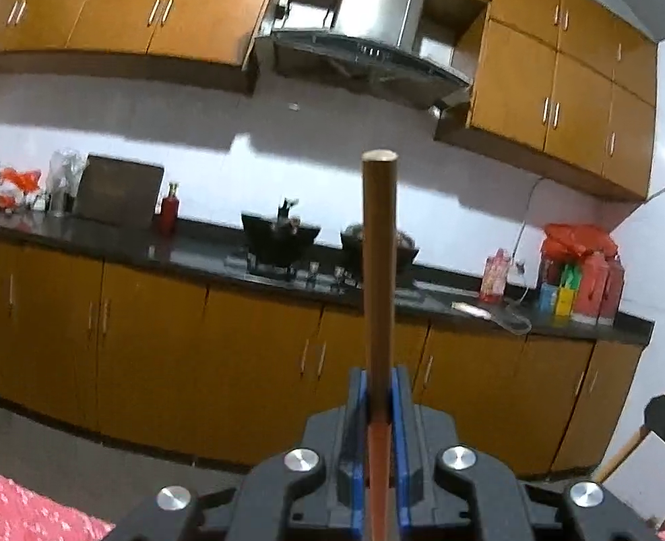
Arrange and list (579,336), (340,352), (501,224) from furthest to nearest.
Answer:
(501,224) > (579,336) > (340,352)

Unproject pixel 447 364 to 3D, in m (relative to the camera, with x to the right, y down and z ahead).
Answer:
(0.409, 0.340, 1.426)

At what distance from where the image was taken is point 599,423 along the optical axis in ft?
5.189

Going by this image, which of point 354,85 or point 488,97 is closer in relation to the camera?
point 488,97

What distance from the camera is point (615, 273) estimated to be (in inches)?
67.56

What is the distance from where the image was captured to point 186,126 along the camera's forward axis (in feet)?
5.755

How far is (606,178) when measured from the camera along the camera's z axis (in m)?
1.634

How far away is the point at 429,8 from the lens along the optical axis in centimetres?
166.8

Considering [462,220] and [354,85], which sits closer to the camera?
[354,85]

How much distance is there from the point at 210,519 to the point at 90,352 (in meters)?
1.488

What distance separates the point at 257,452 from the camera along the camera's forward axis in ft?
4.594

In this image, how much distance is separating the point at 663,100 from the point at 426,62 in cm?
144.6

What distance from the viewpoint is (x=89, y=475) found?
114.4 cm

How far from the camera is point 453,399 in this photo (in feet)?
4.764

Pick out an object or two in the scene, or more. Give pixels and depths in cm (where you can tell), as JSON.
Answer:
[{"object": "dark counter", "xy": [205, 256]}, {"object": "range hood", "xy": [372, 53], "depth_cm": 138.1}]

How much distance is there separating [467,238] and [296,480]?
2.025 meters

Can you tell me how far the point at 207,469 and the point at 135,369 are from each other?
46.8cm

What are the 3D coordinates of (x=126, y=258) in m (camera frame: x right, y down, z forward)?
(-0.682, -0.043, 1.247)
